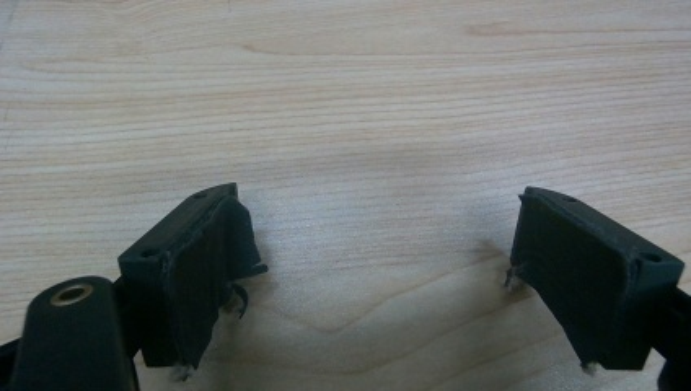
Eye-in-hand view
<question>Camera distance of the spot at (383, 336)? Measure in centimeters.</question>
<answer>About 9.4 cm</answer>
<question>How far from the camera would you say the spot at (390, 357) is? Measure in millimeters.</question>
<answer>About 92 mm</answer>
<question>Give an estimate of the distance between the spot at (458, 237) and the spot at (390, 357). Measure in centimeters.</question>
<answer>About 4.0 cm</answer>
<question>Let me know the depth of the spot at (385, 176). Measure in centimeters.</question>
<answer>About 11.5 cm</answer>
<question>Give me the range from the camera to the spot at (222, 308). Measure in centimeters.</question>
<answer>About 9.5 cm</answer>
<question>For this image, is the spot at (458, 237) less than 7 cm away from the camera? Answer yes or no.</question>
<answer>No</answer>
